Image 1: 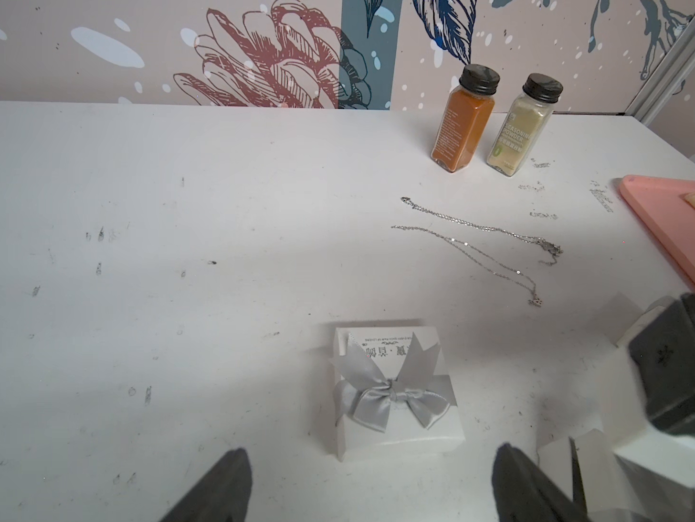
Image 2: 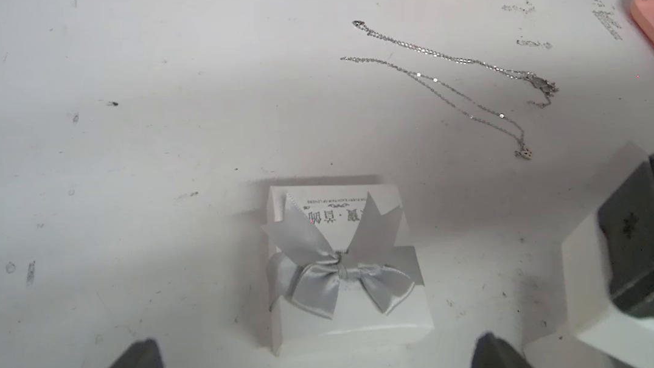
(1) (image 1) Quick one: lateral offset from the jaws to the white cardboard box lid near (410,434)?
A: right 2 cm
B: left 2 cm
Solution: A
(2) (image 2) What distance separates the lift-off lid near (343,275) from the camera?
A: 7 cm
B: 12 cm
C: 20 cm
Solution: C
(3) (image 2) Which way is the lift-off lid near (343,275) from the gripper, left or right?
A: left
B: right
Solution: B
